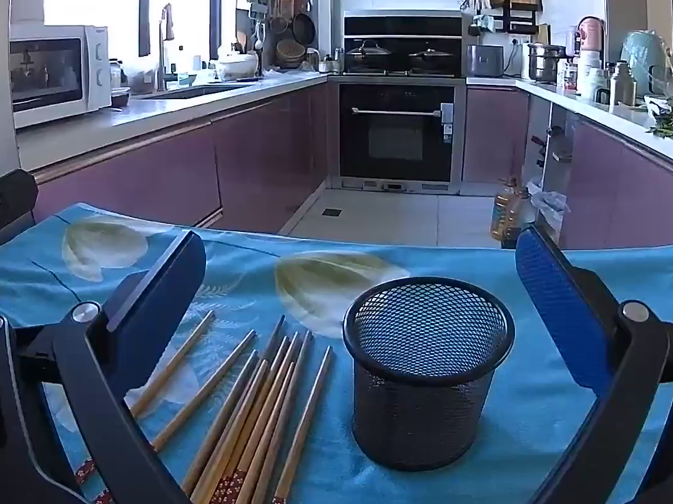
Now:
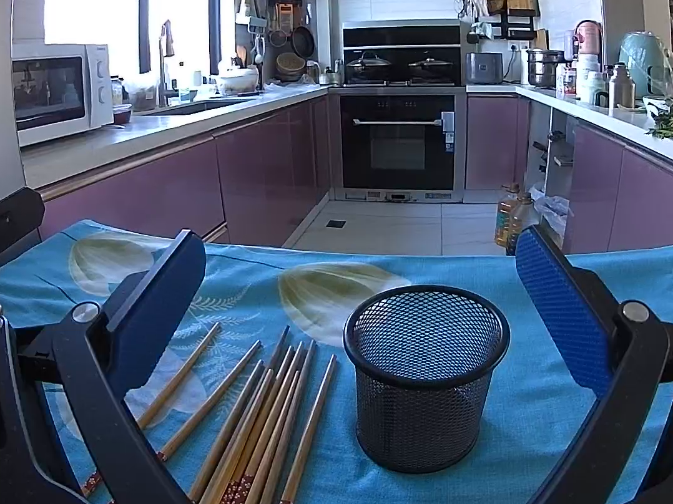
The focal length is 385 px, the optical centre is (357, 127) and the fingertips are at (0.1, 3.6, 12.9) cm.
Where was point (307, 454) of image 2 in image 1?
[302, 449]
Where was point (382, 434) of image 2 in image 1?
[381, 430]
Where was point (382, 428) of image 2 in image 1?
[381, 425]
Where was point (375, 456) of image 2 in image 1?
[372, 453]
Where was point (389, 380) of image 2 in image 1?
[390, 376]
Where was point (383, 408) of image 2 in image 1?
[382, 404]
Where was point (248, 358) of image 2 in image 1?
[243, 347]
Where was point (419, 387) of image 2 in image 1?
[421, 383]
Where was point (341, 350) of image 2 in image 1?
[338, 342]
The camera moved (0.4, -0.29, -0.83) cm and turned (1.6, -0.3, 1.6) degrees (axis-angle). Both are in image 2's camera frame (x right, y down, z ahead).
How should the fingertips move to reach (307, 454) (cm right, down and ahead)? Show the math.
Match in image 1: (302, 449)
Lens distortion: too large to triangulate
Depth by eye ≈ 17.7 cm
Right of the camera ≈ -3.2 cm
Down from the camera ≈ 20.8 cm
Offset = (right, down, depth) - fingertips = (-3.2, 20.8, 17.7) - (0.1, 3.6, 12.9) = (-3.3, 17.2, 4.8) cm
If I closed now, would that point be between the fingertips? no
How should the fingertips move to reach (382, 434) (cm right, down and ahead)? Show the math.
Match in image 1: (381, 430)
Lens distortion: too large to triangulate
Depth by eye ≈ 16.8 cm
Right of the camera ≈ 1.4 cm
Down from the camera ≈ 17.6 cm
Offset = (right, down, depth) - fingertips = (1.4, 17.6, 16.8) - (0.1, 3.6, 12.9) = (1.3, 14.0, 3.9) cm
If I closed now, would that point be between the fingertips? no
